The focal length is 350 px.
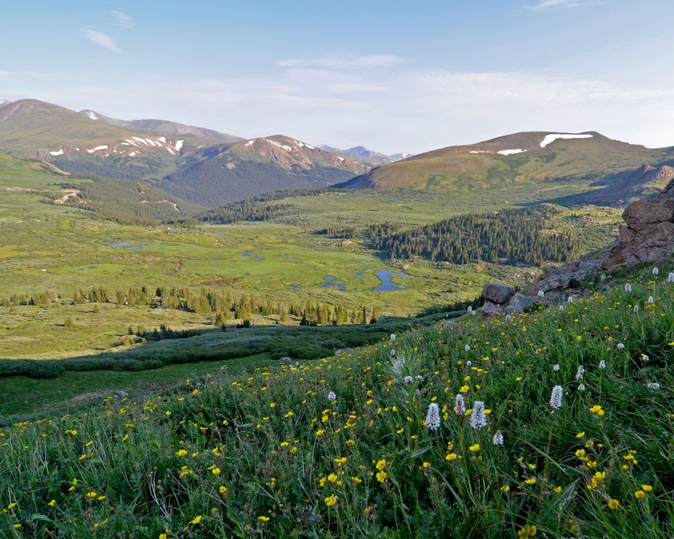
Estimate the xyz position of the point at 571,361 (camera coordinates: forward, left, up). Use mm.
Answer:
(4738, -3203, -1258)

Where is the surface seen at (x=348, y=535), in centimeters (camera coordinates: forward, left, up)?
(270, -9, -207)

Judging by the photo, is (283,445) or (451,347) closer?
(283,445)

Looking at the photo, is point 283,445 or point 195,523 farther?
point 283,445

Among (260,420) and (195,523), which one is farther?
(260,420)

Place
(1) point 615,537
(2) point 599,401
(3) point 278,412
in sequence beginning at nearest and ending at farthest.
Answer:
(1) point 615,537
(2) point 599,401
(3) point 278,412

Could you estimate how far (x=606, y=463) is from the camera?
2.75 m

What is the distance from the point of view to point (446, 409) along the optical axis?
420 centimetres

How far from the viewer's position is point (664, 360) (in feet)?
14.3

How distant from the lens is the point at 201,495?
3.59 meters

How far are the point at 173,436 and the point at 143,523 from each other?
188 centimetres

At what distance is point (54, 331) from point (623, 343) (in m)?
91.5

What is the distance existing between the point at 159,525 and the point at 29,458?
3.16 m

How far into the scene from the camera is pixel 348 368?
8.36 meters

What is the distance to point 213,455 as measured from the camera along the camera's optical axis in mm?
4270

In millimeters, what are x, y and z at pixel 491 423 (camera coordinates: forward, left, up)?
(3787, -1683, -1683)

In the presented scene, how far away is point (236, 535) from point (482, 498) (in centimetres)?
220

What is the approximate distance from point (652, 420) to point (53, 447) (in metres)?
7.74

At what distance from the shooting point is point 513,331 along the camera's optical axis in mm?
7504

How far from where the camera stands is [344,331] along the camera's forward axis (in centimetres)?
6353

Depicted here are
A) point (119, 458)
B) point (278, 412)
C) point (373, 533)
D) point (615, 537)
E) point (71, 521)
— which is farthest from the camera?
point (278, 412)

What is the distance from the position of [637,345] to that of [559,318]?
3.15 meters

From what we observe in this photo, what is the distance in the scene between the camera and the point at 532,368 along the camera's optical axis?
5.01 m
